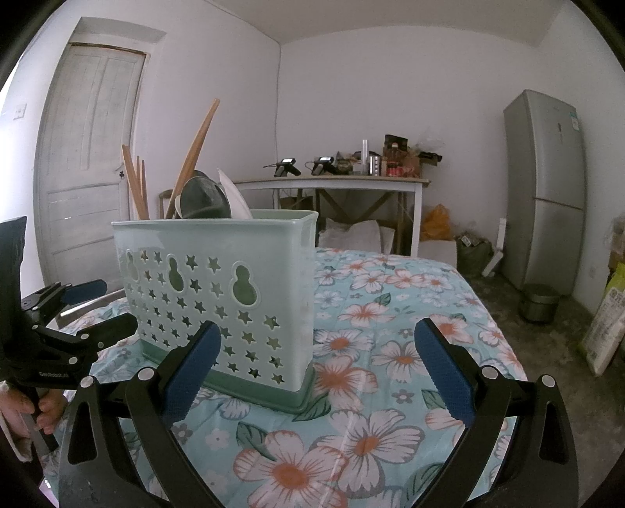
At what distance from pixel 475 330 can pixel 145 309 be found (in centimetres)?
36.1

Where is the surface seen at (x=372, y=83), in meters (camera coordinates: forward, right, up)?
(2.012, 0.568, 1.811)

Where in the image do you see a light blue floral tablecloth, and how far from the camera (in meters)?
(391, 352), 0.226 meters

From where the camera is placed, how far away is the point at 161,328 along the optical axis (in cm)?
17.0

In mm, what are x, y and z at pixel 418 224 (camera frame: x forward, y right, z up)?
(1041, 465, 141)

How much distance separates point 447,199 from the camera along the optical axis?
198.1 centimetres

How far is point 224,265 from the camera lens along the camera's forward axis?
135 millimetres

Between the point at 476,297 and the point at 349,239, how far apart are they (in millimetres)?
1277

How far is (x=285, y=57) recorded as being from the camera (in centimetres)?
231.7

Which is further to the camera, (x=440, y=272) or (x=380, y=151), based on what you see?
(x=380, y=151)

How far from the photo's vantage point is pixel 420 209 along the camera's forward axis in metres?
1.006

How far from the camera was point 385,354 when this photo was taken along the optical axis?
223mm

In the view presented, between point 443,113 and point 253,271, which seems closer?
point 253,271

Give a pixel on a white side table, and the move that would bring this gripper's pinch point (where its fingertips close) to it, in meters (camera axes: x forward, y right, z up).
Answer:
(332, 184), offset (1.066, 0.071, 0.398)

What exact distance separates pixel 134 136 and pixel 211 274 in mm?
1880

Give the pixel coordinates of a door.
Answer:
[86, 156]

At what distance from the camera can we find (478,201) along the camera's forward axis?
6.089 feet

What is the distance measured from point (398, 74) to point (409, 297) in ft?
8.449

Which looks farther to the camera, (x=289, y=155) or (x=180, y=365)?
(x=289, y=155)

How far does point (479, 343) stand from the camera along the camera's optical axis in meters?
0.216

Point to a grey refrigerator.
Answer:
(547, 188)
